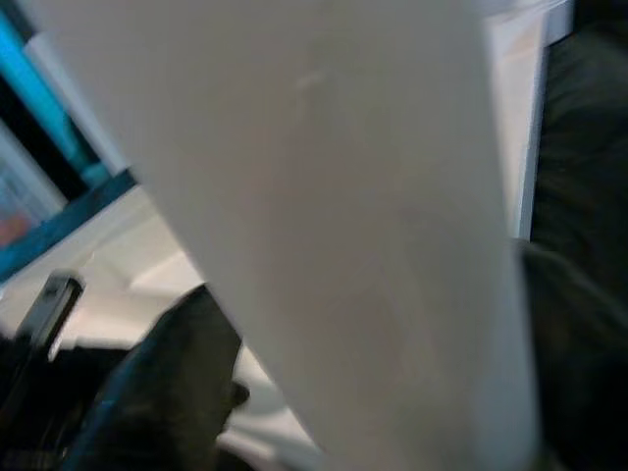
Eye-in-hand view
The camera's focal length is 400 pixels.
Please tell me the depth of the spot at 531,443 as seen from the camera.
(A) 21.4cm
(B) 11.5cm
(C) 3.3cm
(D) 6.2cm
(D)
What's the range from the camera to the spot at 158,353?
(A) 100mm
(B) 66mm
(B)
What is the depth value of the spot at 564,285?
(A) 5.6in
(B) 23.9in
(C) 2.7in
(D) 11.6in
(C)
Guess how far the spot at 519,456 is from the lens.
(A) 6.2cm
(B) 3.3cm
(A)
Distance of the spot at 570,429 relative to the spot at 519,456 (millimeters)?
9mm
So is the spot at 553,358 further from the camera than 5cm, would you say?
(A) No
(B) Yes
(B)
